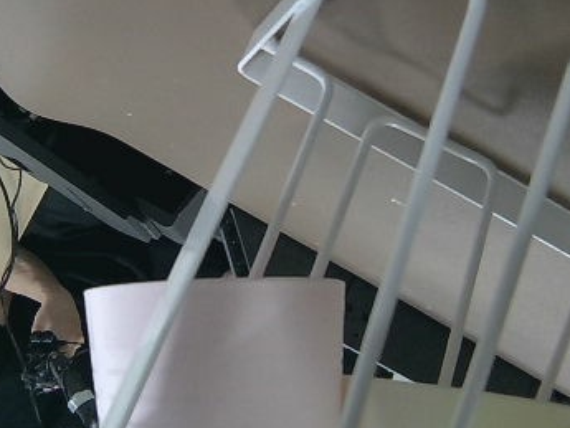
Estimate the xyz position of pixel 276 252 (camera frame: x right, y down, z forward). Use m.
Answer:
(-0.006, 0.026, 0.542)

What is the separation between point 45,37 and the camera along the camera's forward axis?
350 millimetres

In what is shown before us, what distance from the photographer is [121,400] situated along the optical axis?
0.505 ft

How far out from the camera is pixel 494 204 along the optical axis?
10.77 inches

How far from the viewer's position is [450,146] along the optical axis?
260 mm

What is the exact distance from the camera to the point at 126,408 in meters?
0.15

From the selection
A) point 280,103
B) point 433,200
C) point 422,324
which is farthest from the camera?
point 422,324

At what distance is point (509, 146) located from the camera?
25.5cm

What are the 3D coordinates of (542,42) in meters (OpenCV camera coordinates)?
(0.062, -0.042, 0.192)

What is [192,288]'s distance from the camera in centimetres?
18.8

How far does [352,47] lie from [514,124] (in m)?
0.05

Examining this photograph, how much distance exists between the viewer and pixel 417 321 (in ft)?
1.93

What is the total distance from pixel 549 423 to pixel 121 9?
19.7 centimetres

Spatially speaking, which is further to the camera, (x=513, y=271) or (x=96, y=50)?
(x=96, y=50)

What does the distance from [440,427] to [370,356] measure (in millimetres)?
55

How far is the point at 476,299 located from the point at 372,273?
78mm

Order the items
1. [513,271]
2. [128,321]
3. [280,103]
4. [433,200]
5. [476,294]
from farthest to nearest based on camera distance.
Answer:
[476,294], [433,200], [280,103], [128,321], [513,271]

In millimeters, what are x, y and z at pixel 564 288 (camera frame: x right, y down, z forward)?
(128, 34, 375)

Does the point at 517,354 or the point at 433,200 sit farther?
the point at 517,354

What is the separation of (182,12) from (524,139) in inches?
4.71

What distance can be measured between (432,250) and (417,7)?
0.22 m

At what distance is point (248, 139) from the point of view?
0.574ft

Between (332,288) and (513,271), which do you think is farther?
(332,288)
